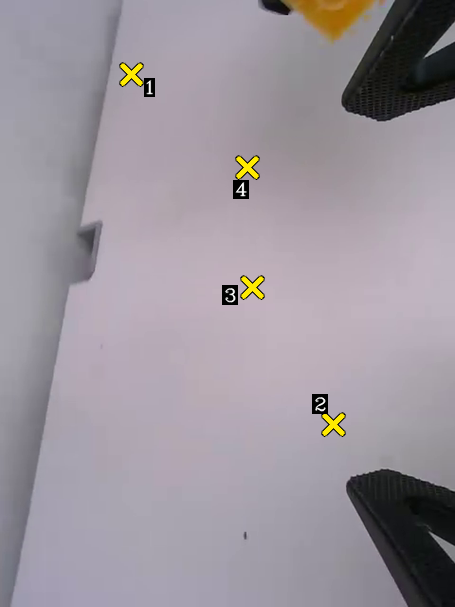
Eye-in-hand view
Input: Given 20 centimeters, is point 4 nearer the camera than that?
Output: Nope
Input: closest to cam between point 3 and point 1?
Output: Point 3 is closest.
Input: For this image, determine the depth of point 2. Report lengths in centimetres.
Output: It's about 21.0 centimeters away.
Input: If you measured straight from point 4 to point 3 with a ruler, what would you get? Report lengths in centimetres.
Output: Roughly 11.3 centimeters.
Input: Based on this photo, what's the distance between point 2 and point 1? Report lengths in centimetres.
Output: Approximately 46.7 centimeters.
